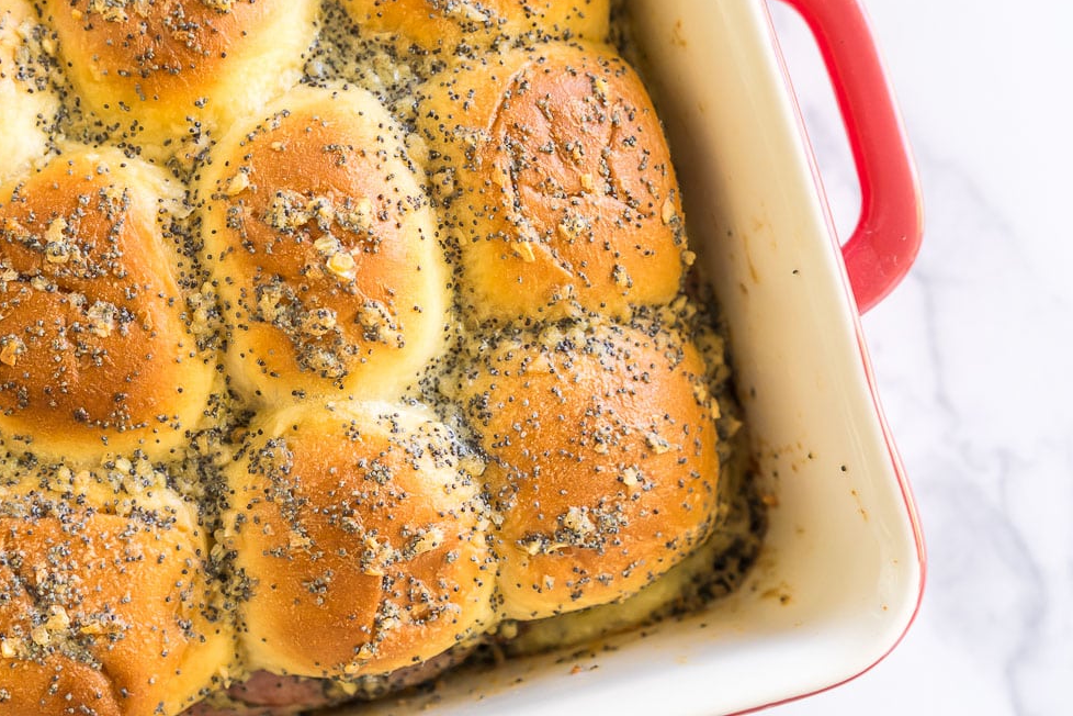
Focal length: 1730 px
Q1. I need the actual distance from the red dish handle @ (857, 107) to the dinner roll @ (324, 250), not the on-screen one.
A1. ~113 millimetres

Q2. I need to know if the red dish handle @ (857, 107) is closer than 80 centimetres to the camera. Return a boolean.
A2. True

